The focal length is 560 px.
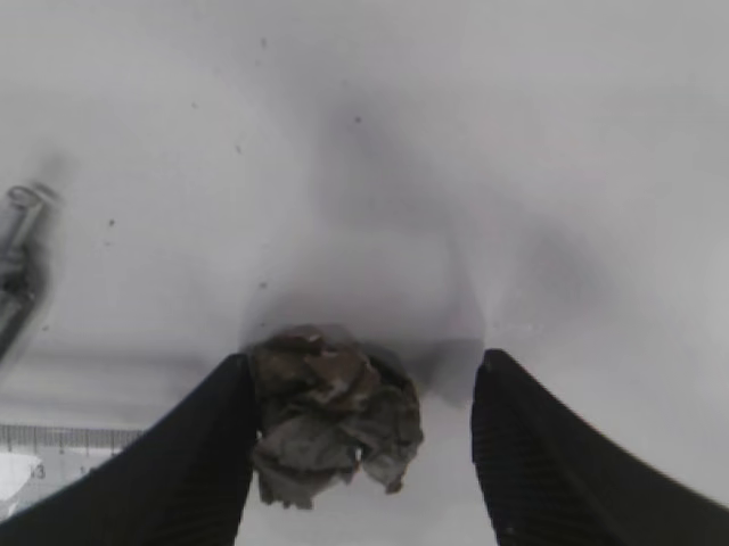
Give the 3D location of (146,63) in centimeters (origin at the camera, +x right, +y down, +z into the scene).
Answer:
(-3.9, -3.4, 10.1)

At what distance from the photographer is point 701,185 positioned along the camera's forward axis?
11.3 cm

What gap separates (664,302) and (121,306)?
0.379 ft

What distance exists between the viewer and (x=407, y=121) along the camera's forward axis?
0.349 feet

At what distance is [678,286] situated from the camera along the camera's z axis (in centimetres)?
12.1

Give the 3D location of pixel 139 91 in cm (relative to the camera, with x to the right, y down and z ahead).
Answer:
(-4.1, -2.9, 10.2)

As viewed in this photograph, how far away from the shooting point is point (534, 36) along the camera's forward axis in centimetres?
10.2

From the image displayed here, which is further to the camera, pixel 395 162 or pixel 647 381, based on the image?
pixel 647 381

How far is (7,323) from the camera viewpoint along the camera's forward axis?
0.110m

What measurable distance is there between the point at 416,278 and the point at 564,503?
54 millimetres

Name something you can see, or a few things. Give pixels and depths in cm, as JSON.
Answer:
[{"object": "crumpled paper ball", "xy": [330, 427], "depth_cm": 10.7}]

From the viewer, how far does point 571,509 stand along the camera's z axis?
7.0 cm

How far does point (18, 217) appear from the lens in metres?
0.105

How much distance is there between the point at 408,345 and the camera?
4.84 inches

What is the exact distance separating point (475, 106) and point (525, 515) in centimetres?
7.1

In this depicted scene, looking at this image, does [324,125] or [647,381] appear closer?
[324,125]

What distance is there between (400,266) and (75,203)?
2.55 inches
